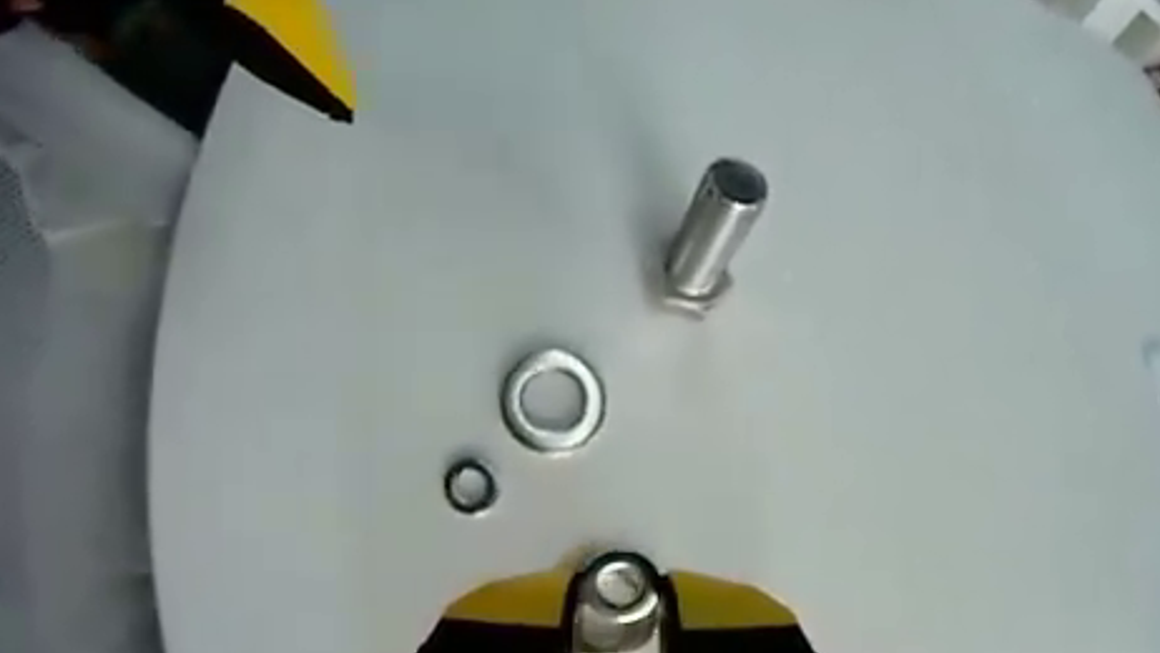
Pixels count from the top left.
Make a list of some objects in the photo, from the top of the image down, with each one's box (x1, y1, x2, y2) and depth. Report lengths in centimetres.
silver metal bolt: [665, 158, 768, 309], 13.5 cm
small metal ring: [502, 349, 605, 455], 17.2 cm

